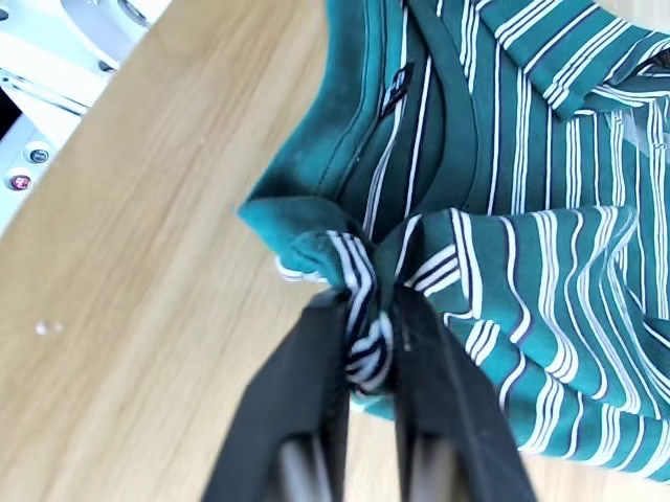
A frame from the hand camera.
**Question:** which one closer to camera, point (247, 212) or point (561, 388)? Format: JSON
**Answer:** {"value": "point (247, 212)"}

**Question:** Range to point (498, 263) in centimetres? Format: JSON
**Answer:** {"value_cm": 11.5}

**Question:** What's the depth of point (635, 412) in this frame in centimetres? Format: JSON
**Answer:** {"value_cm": 15.5}

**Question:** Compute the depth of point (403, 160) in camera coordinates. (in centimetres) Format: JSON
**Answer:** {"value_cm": 13.6}

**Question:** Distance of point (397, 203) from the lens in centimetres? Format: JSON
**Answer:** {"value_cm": 12.7}

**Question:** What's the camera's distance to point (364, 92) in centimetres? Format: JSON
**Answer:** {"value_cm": 13.2}

